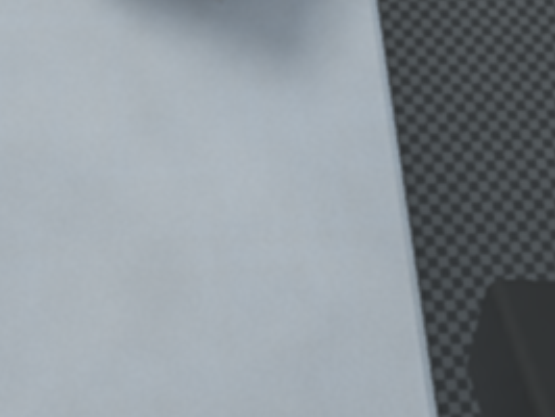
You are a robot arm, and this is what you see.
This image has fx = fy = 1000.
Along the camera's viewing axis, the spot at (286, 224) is 19 centimetres out.
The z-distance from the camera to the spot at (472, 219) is 97 centimetres.
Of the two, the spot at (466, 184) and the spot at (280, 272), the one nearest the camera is the spot at (280, 272).
